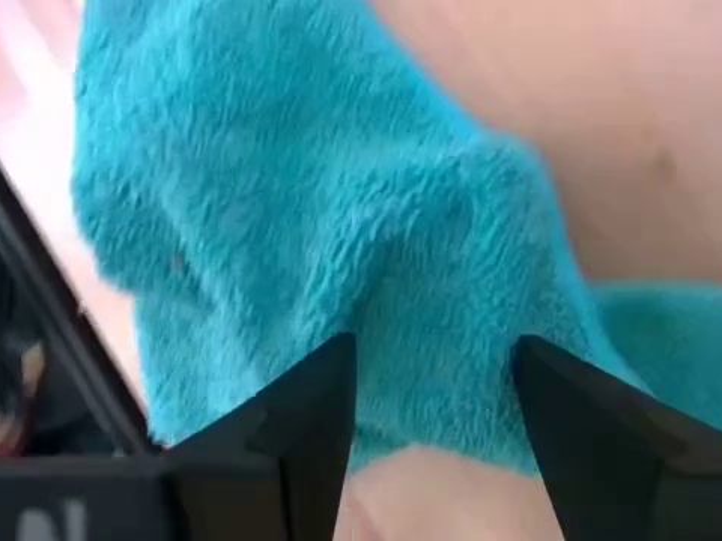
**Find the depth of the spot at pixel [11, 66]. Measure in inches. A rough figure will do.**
About 9 inches.

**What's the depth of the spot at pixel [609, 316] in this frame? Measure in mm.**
It's about 110 millimeters away.

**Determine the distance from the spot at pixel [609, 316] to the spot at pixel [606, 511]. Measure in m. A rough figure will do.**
Somewhere around 0.06 meters.

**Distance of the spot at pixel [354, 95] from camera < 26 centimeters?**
Yes.

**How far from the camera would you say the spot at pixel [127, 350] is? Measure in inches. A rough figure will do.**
About 9 inches.

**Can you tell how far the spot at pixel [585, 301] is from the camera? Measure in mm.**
108 millimeters or so.

